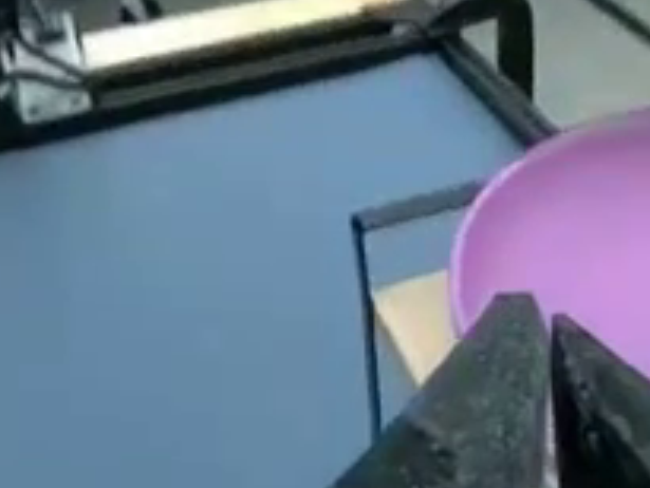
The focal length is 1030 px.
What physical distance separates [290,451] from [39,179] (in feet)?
1.078

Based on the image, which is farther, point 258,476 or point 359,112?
point 359,112

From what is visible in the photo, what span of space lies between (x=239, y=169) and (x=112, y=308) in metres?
0.155

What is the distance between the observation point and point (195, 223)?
2.233ft

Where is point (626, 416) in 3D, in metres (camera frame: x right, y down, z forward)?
(0.023, 0.013, 0.076)

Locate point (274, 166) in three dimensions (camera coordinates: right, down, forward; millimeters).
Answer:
(-33, -56, 729)

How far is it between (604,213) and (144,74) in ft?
1.879

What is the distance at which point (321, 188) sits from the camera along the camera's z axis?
700mm

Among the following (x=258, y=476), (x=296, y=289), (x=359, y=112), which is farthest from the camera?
(x=359, y=112)

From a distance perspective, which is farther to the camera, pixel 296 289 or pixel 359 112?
pixel 359 112

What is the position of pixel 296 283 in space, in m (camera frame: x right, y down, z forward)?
(-0.015, 0.022, 0.620)

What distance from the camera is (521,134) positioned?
28.21 inches

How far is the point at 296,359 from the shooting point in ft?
1.858

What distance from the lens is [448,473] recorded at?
68mm

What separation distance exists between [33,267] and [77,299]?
0.165 ft

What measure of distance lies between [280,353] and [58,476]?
127mm

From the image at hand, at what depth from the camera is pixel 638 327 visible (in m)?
0.313

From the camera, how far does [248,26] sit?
35.52 inches

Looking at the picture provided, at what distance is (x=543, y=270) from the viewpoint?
0.315 m

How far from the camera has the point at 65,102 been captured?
0.795 m

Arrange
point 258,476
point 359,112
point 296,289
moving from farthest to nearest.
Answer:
point 359,112 > point 296,289 > point 258,476

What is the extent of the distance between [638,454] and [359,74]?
0.771m
